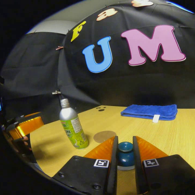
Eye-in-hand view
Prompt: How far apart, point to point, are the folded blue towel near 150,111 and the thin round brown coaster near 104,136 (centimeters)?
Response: 32.2 centimeters.

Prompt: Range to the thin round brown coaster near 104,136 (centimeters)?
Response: 34.2 centimeters.

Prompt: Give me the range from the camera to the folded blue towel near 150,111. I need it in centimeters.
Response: 44.6 centimeters.

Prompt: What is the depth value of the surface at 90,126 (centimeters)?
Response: 47.7 centimeters.

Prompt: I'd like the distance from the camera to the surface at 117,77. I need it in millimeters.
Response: 649 millimeters.

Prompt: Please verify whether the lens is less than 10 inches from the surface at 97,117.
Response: No.

